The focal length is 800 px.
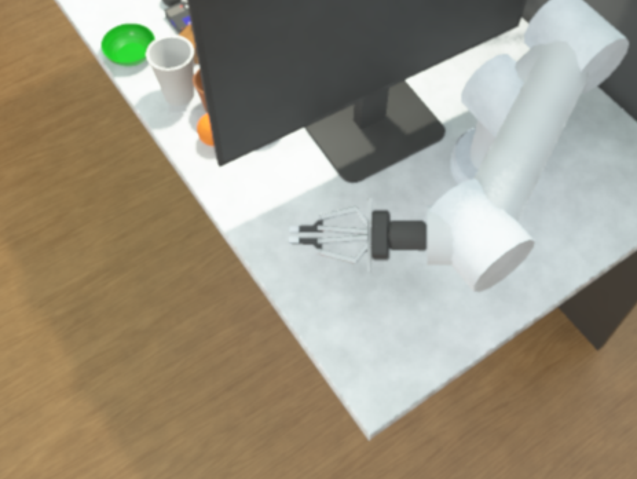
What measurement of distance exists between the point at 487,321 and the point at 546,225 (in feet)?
0.70

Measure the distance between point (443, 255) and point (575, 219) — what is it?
0.38m

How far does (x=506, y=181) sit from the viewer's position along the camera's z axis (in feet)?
3.61

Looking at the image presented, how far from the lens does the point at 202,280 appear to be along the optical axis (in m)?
2.12

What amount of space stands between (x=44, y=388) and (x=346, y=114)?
105.8 centimetres

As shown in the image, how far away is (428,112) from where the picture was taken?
145.8 cm

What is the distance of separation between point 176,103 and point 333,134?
11.56 inches

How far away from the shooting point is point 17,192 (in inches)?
88.94

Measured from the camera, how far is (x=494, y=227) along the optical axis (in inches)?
41.87

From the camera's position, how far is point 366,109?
139.5 cm

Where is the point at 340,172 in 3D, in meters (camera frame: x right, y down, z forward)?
(0.038, -0.116, 1.392)

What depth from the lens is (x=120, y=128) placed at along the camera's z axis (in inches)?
93.23

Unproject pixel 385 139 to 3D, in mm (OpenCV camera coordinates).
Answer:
(121, -179, 1427)

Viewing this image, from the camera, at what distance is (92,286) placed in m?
2.11

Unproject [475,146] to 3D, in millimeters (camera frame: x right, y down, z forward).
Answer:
(264, -156, 1336)

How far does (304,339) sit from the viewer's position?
49.22 inches

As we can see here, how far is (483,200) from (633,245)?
394mm
